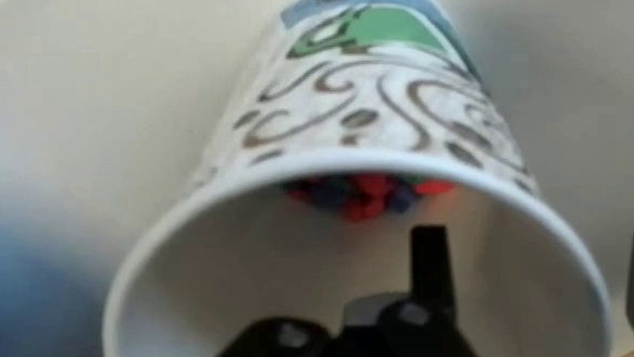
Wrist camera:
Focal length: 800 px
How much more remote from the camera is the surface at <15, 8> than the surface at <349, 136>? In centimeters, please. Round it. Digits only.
10
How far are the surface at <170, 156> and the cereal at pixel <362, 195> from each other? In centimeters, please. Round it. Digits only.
6
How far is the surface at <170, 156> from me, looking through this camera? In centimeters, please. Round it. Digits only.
25
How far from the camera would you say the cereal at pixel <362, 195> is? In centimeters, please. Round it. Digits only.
23
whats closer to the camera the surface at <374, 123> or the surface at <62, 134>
surface at <374, 123>
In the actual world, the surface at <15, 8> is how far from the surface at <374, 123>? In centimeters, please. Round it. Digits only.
14
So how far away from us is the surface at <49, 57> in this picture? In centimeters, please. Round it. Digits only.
24
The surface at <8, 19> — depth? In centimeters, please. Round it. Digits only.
23
